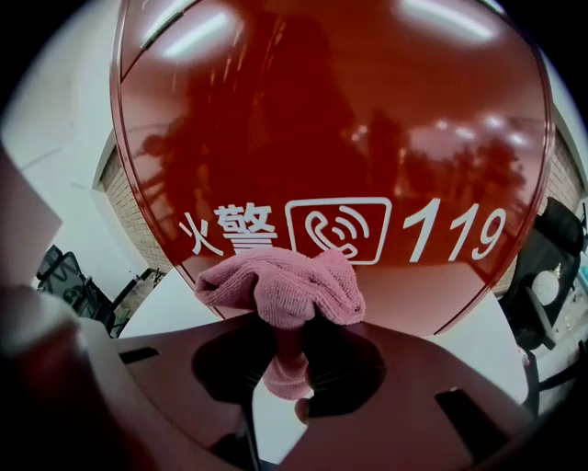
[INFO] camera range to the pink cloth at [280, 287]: 0.073 m
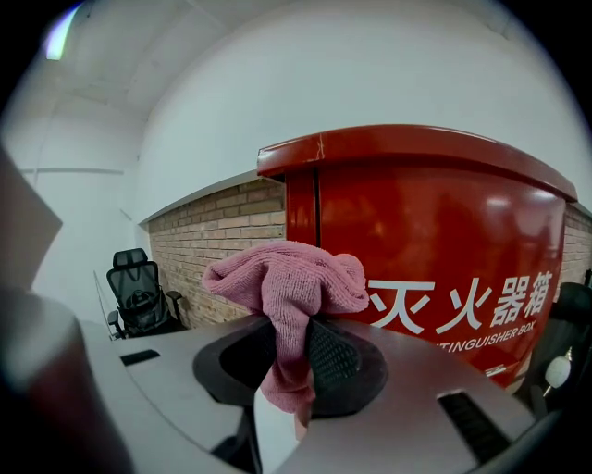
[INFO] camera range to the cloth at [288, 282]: 0.072 m
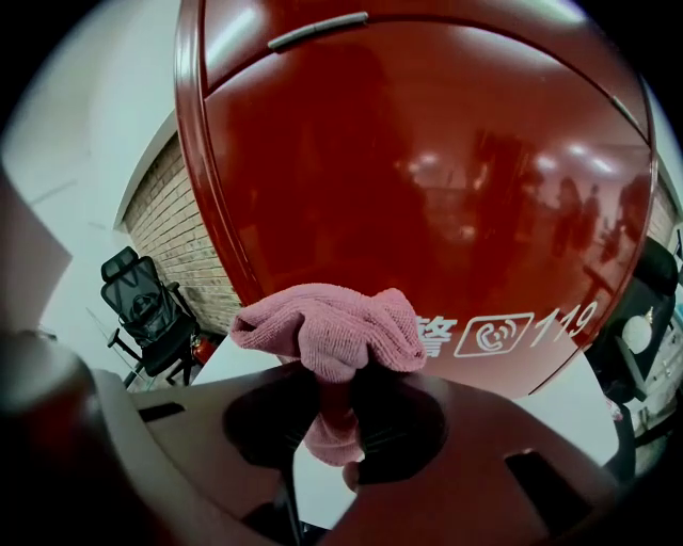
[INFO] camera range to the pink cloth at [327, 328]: 0.073 m
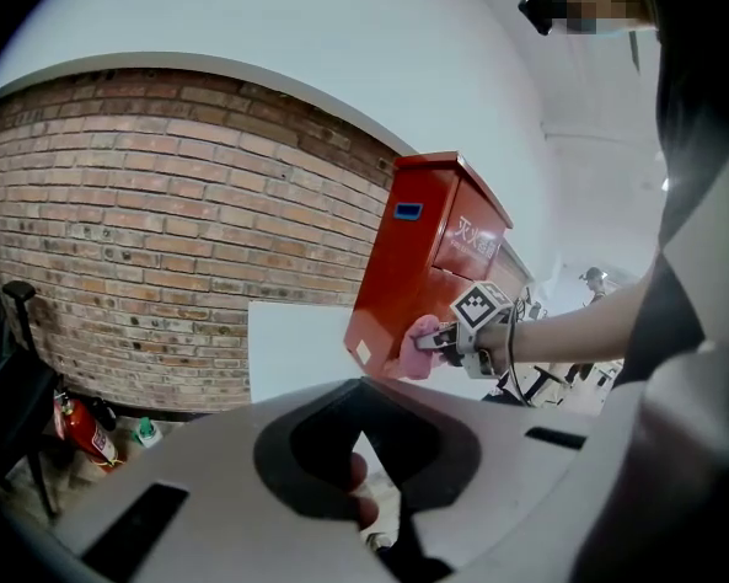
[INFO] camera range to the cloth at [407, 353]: 0.388 m
